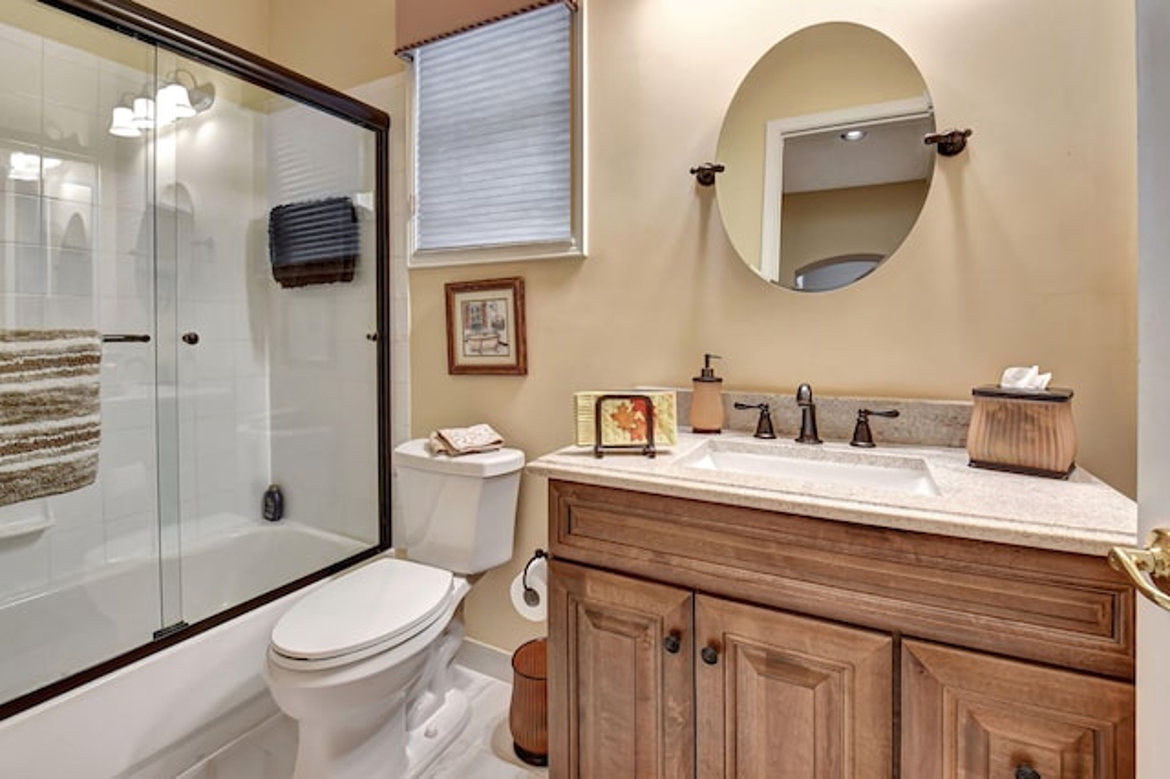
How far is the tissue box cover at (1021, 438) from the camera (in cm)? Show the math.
Edge pixels: (966, 434), (1076, 434)
Physical span ~ 20.4 cm
Apparent span = 1076 - 966 = 110 px
Focal length ~ 540 px
Depth = focal length * physical span / apparent span = 540 * 20.4 / 110 = 100.1 cm
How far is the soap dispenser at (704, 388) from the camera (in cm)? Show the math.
Edge pixels: (707, 353), (706, 434)
Physical span ~ 21.3 cm
Apparent span = sqrt((707 - 706)**2 + (434 - 353)**2) = 81 px
Depth = focal length * physical span / apparent span = 540 * 21.3 / 81 = 142.0 cm
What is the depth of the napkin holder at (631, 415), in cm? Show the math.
Edge pixels: (574, 418), (677, 418)
Physical span ~ 23.9 cm
Apparent span = 677 - 574 = 103 px
Depth = focal length * physical span / apparent span = 540 * 23.9 / 103 = 125.3 cm
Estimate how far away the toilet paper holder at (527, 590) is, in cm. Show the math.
Edge pixels: (537, 548), (527, 605)
Physical span ~ 16.1 cm
Apparent span = sqrt((537 - 527)**2 + (605 - 548)**2) = 58 px
Depth = focal length * physical span / apparent span = 540 * 16.1 / 58 = 149.9 cm
